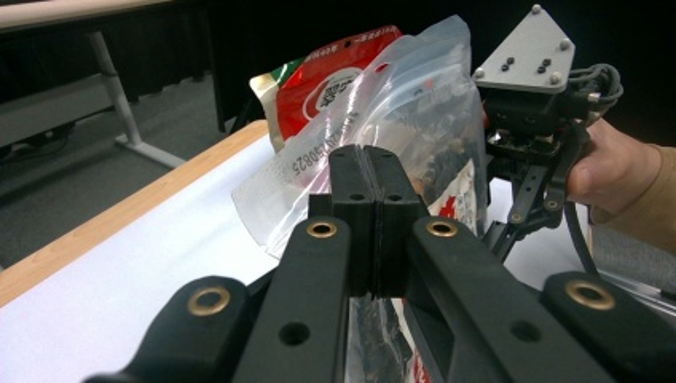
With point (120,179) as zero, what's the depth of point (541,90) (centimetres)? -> -138.5 centimeters
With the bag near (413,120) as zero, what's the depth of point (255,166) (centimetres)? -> 38.8 centimeters
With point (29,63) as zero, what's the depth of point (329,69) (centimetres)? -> -125.0 centimeters
